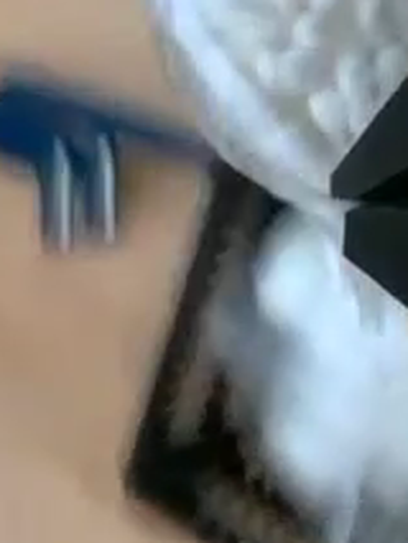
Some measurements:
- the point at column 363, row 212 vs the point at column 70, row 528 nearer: the point at column 363, row 212
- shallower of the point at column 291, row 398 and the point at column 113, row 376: the point at column 291, row 398
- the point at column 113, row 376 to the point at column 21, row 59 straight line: 0.121 metres
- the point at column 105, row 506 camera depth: 0.309 metres
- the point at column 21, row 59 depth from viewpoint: 0.305 metres
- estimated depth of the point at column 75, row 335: 0.308 metres
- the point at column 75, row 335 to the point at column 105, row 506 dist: 0.065 metres
